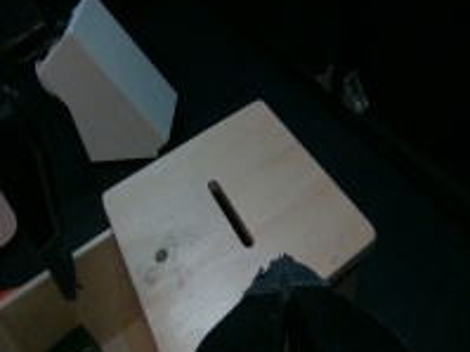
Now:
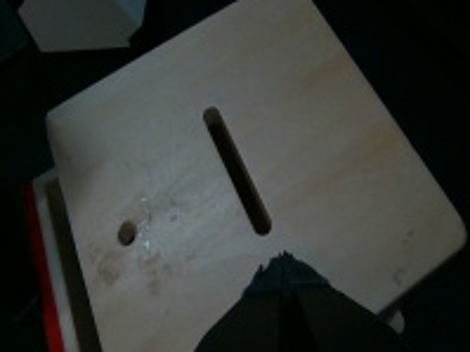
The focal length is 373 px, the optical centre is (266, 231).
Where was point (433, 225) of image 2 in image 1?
[354, 231]
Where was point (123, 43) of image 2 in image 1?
[154, 154]
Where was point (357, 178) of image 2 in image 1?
[309, 208]
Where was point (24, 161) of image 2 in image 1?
[76, 237]
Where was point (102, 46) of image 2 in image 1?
[137, 156]
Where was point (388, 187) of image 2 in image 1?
[327, 212]
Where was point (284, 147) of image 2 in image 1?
[264, 194]
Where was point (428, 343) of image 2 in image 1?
out of view
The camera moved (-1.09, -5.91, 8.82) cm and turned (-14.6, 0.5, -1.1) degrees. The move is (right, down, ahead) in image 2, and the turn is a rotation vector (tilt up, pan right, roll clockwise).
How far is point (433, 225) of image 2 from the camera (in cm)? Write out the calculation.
Match in image 1: (354, 231)
Lens distortion: small
With the camera's turn undone = (354, 231) rotated by (14.6, -0.5, 1.1) degrees = (354, 136)
Shift in y = 136 - 225 = -89 px
Pixels from centre = 136 - 231 = -95 px
Depth = (focal length * move down - pixels from centre * move ahead) / shift = (373 * (-5.91) - (-95) * 8.82) / (-89) = (-2204.43 - (-837.9)) / (-89) = -1366.53 / (-89) = 15.4 cm
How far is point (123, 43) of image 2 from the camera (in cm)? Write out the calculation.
Match in image 1: (154, 154)
Lens distortion: small, but non-square pixels can throw off triangulation
Depth ~ 33.6 cm
